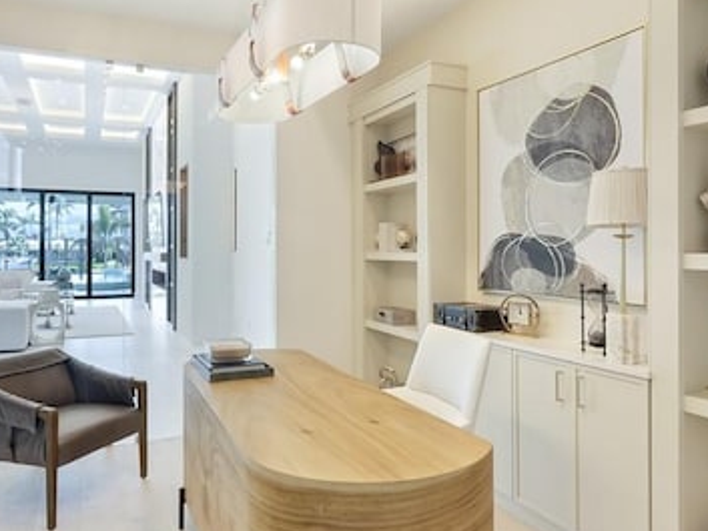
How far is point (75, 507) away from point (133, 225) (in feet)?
7.49

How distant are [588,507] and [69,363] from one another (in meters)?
3.02

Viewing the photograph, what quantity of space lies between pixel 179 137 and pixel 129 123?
1.50 ft

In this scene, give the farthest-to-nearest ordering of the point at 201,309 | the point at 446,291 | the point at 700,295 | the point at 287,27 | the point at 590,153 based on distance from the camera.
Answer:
1. the point at 201,309
2. the point at 446,291
3. the point at 590,153
4. the point at 700,295
5. the point at 287,27

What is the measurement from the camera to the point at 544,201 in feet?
9.96

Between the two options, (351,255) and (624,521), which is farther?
(351,255)

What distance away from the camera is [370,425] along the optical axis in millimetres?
1832

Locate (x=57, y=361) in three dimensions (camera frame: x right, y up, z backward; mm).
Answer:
(-1922, -616, -3283)

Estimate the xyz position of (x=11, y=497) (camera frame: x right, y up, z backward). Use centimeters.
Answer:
(-193, -130, -286)

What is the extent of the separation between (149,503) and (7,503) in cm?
77

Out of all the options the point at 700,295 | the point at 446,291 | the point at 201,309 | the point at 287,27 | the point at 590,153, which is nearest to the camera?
the point at 287,27

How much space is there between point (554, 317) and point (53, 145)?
12.2 ft

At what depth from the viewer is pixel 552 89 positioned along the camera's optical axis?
2961 millimetres

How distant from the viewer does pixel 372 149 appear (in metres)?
4.31

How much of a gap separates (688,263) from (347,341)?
2.60 meters

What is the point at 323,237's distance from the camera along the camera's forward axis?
4.26 metres

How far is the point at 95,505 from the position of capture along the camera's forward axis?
2829 mm

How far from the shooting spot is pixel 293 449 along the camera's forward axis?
5.21 feet

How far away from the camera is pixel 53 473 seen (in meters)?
2.56

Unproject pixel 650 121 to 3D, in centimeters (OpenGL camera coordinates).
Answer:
(119, 60, -231)

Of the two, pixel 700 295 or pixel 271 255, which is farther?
pixel 271 255

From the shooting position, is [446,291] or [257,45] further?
[446,291]

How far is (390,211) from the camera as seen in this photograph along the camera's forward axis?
4.40 m
